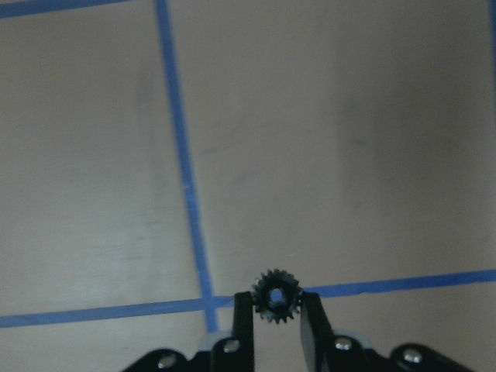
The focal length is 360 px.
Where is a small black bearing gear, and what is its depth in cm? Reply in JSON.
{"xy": [276, 294], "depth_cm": 15.4}
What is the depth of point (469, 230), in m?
0.275
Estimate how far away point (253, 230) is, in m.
0.279
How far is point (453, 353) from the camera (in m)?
0.287
